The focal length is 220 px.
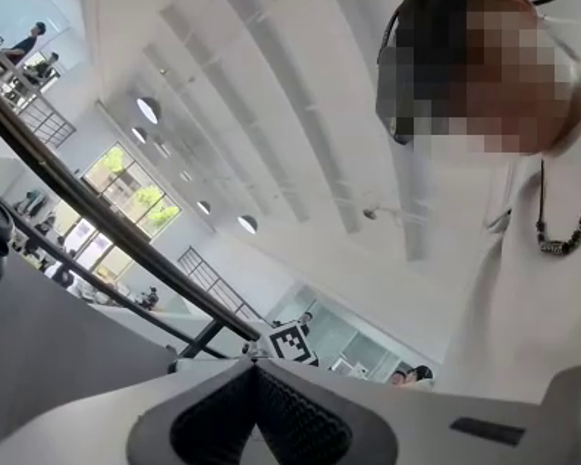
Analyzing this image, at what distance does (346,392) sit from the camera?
0.073m

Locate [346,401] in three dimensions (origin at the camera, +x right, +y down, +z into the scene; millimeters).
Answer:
(22, 61, 68)

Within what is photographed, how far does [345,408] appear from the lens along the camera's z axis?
0.064 m

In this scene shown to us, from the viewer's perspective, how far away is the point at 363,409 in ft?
0.204

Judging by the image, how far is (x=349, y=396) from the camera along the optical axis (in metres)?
0.070

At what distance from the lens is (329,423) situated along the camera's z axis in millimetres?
62

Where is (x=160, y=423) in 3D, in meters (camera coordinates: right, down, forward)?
(-0.039, 0.060, 0.048)

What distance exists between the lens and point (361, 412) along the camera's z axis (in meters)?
0.061

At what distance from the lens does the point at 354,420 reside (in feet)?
0.189

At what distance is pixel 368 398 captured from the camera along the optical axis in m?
0.068

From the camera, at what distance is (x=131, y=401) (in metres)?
0.054

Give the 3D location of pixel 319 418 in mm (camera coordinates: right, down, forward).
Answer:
(13, 68, 66)
